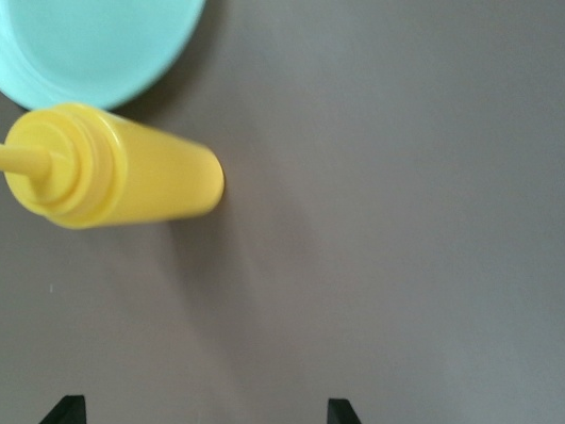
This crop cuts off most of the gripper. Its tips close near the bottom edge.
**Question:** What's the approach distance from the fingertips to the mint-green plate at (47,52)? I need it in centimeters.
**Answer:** 16.5cm.

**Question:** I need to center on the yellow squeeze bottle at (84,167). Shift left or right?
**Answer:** Left.

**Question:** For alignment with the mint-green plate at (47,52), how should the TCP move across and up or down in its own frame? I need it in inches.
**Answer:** Left 5.1in; up 7.7in.

